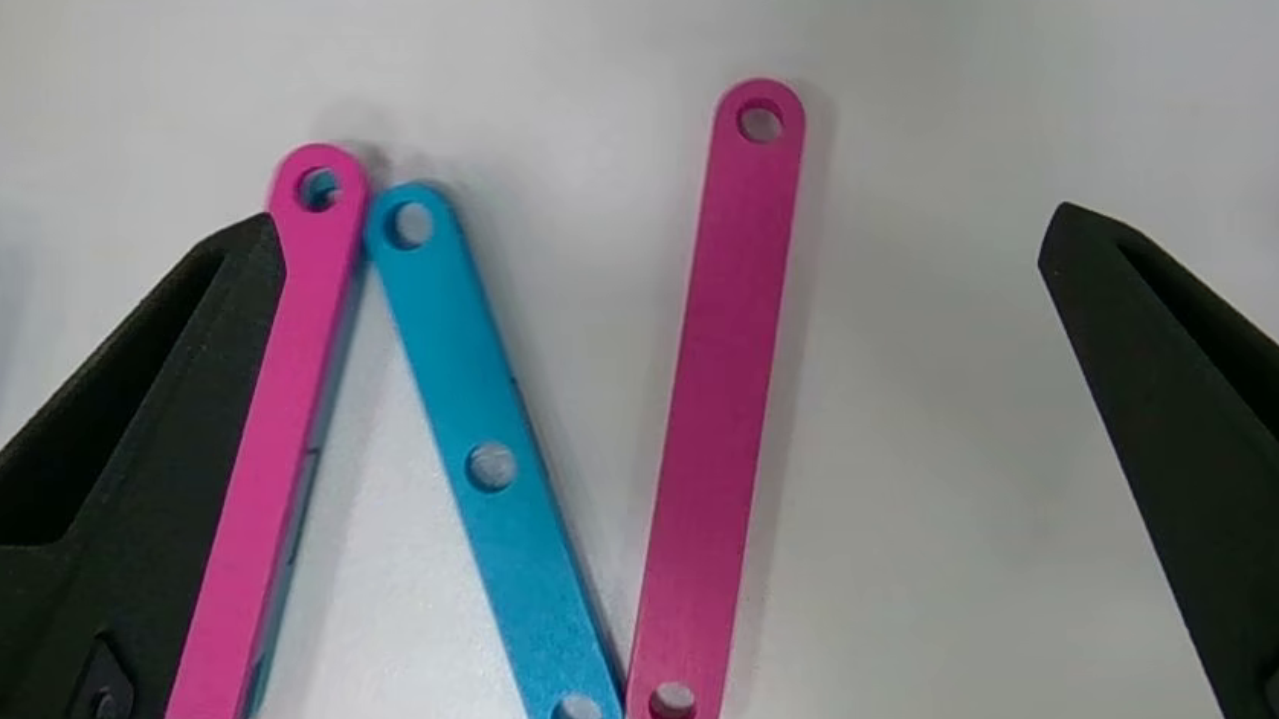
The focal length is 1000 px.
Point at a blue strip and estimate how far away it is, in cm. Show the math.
Position in the image: (534, 583)
Edge pixels: (452, 490), (540, 460)
Apparent span = √((540 - 452)² + (490 - 460)²) = 93 px
Real span ≈ 1.8 cm
Distance from the camera = focal length · real span / apparent span = 1000 · 1.8 / 93 = 19.4 cm
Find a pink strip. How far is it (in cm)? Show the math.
Position in the image: (690, 591)
Edge pixels: (670, 407), (764, 421)
Apparent span = √((764 - 670)² + (421 - 407)²) = 95 px
Real span ≈ 1.8 cm
Distance from the camera = focal length · real span / apparent span = 1000 · 1.8 / 95 = 18.9 cm
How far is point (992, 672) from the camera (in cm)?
18.5
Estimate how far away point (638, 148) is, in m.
0.203
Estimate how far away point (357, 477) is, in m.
0.204
